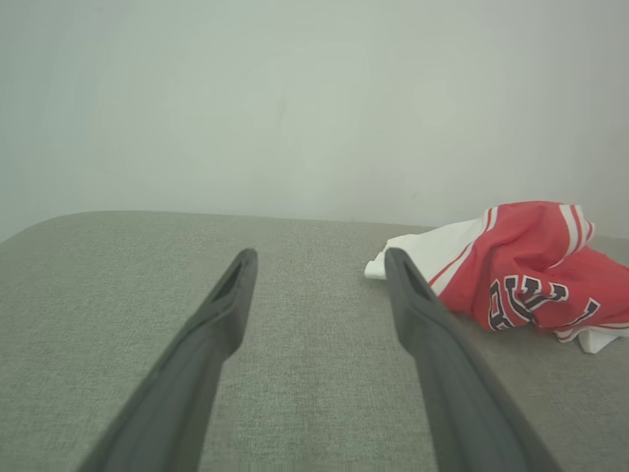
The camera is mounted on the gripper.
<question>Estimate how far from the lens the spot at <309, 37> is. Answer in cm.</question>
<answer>Maybe 51.2 centimeters.</answer>
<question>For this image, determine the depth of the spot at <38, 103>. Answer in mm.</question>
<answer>Depth: 521 millimeters.</answer>
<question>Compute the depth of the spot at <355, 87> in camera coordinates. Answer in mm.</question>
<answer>The camera is 547 millimeters from the spot at <355, 87>.</answer>
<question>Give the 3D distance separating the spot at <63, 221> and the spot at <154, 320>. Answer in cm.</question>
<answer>roughly 28.4 centimeters</answer>
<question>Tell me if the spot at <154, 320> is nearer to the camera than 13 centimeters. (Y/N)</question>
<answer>N</answer>
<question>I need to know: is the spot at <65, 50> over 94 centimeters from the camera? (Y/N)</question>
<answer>N</answer>
